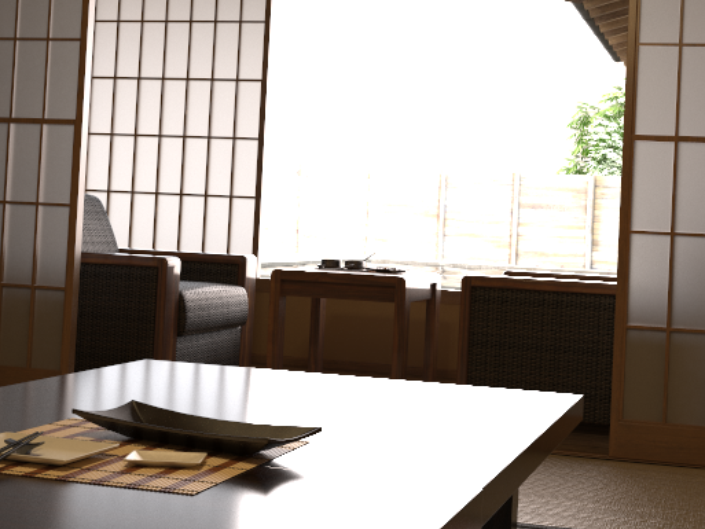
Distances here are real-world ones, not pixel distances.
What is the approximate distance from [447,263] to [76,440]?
961 centimetres

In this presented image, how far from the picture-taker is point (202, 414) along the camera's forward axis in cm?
207

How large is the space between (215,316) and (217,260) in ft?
1.52

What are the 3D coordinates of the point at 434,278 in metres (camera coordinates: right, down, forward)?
(0.34, 0.06, 4.95)

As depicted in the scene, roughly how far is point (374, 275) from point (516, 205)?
7257 millimetres

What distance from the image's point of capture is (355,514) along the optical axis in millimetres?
1400

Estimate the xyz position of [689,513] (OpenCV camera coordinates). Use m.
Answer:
(0.85, 0.63, 3.06)

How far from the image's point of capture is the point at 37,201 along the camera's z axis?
4.41 meters

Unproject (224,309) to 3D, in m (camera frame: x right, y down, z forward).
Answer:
(-0.52, 0.18, 5.06)

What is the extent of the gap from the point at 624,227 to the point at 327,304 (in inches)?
90.8

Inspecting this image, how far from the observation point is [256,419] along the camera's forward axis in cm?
203

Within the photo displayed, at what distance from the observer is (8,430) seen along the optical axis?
185cm

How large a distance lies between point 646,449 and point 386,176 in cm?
848

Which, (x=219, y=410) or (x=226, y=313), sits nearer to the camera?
(x=219, y=410)

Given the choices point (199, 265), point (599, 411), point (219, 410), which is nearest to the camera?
point (219, 410)

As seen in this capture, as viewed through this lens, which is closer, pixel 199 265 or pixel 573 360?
pixel 573 360

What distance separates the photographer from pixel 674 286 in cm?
636

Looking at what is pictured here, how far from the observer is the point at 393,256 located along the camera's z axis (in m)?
12.1

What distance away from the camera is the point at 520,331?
420cm

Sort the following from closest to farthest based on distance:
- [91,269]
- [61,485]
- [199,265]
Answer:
[61,485] < [91,269] < [199,265]

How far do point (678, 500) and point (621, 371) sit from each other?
0.65m

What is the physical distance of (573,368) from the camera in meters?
4.15

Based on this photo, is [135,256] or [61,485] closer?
[61,485]
